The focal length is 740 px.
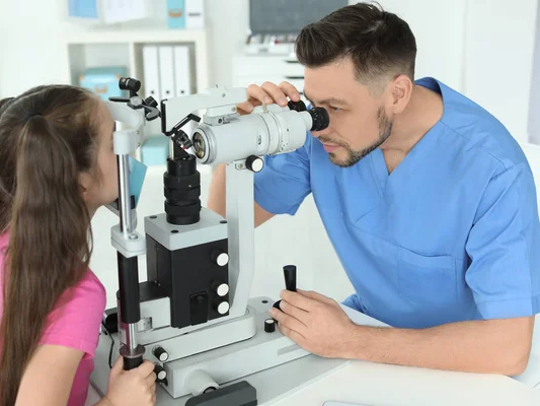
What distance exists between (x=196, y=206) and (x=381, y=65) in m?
0.56

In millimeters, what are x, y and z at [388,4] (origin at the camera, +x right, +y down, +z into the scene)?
(666, -1114, 4151)

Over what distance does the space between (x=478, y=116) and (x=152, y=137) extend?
3122 mm

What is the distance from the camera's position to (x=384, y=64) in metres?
1.50

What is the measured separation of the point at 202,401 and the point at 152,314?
0.15m

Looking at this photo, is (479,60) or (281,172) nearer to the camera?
(281,172)

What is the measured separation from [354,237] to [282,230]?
1942 mm

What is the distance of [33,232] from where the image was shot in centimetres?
107

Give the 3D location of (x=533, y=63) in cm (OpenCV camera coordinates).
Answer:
(132, -70, 370)

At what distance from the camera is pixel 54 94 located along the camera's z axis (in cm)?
111

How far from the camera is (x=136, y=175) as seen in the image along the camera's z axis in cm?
117

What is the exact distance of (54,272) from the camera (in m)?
1.08

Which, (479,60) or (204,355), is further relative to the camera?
(479,60)

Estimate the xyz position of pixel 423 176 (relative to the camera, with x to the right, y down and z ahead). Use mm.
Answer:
(307, -53, 1471)

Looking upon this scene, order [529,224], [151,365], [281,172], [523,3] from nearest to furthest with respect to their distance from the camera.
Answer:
1. [151,365]
2. [529,224]
3. [281,172]
4. [523,3]

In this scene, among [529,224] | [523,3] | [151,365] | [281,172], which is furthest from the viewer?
[523,3]

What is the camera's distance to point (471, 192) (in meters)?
1.39

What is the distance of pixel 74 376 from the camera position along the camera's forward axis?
3.60ft

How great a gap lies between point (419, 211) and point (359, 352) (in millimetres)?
347

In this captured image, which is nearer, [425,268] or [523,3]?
[425,268]

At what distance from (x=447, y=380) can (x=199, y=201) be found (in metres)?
0.50

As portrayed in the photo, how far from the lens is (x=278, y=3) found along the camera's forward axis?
4.08 m

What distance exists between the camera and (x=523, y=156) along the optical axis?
55.4 inches
